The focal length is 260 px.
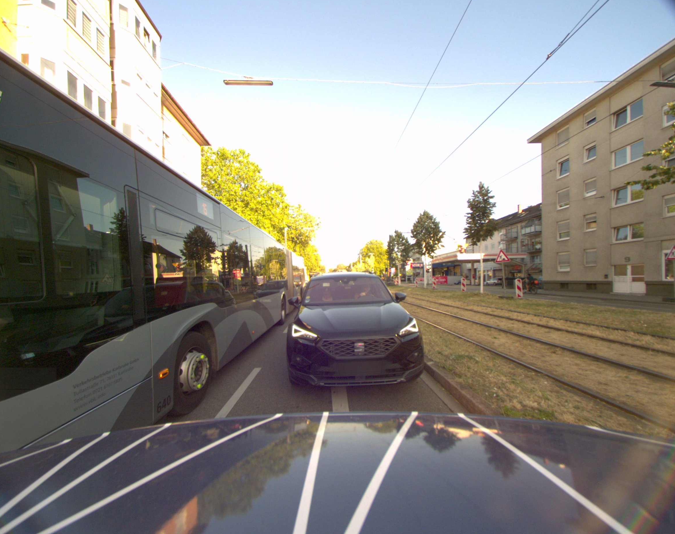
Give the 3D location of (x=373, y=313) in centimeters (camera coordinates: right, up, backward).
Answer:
(53, -71, -399)

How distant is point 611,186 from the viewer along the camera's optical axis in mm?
20080

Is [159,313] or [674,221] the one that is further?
[674,221]

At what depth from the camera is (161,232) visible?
8.96ft

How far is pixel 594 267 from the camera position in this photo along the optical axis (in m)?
21.0

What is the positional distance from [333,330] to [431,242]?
26271 mm

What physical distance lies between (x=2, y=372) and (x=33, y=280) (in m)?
0.54

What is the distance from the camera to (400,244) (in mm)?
36170

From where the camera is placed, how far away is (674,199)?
16.7 meters

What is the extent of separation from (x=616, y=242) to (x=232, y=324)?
2697 centimetres

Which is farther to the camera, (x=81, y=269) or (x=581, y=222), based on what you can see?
(x=581, y=222)

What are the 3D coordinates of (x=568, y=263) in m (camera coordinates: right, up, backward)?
(19.57, 0.24, -23.32)

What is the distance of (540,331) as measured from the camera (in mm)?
7609

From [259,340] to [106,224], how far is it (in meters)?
4.34

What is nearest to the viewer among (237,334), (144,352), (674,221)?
(144,352)

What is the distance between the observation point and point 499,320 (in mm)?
9517

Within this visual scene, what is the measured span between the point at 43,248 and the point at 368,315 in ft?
11.7

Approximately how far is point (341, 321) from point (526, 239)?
56.6m

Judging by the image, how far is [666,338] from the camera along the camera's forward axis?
6.66 m

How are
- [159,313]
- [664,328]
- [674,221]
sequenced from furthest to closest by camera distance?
[674,221] > [664,328] > [159,313]

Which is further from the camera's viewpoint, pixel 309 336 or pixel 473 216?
pixel 473 216

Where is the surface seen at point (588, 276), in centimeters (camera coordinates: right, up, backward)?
(1951, -80, -2144)

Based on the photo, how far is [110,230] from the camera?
198 cm
